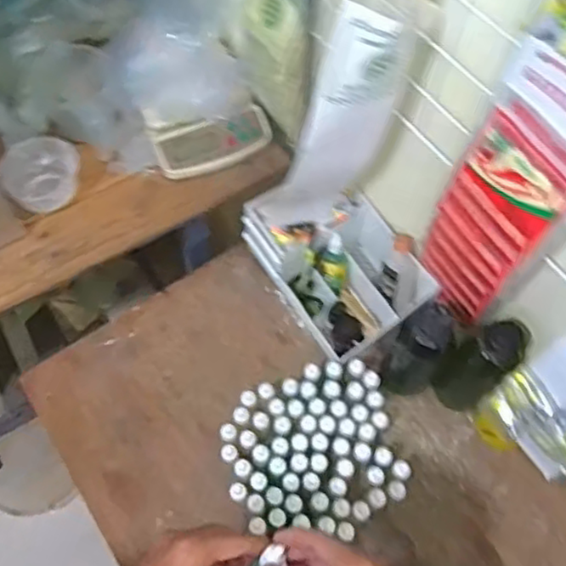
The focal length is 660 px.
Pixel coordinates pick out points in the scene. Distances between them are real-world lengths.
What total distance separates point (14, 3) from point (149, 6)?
182mm

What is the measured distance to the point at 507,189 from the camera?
1.889ft

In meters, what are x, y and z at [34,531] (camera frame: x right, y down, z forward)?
(-0.535, 0.532, 1.446)

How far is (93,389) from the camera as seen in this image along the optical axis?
33.21 inches

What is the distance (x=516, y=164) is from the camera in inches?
22.09

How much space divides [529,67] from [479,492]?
20.36 inches

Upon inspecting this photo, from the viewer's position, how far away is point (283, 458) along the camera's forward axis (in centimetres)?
78.4

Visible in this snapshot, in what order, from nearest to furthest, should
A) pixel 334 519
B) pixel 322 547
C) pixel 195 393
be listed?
pixel 322 547
pixel 334 519
pixel 195 393

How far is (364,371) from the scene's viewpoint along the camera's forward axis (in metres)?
0.827

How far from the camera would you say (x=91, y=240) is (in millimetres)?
830

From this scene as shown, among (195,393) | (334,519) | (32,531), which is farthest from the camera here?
(32,531)

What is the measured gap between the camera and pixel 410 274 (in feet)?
2.745

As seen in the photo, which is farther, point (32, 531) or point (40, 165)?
point (32, 531)

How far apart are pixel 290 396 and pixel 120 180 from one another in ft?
1.184

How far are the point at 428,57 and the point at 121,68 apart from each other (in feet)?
1.490

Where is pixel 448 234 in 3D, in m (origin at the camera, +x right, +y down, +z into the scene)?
(0.175, -0.053, 0.711)

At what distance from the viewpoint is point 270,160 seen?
91.1 centimetres

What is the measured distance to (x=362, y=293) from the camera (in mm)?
892

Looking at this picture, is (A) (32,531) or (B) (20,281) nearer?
(B) (20,281)

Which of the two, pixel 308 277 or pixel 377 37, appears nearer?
pixel 377 37

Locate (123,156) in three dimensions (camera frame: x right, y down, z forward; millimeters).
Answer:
(-217, -172, 888)

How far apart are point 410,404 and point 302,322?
0.172 m

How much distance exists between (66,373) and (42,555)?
80.0cm
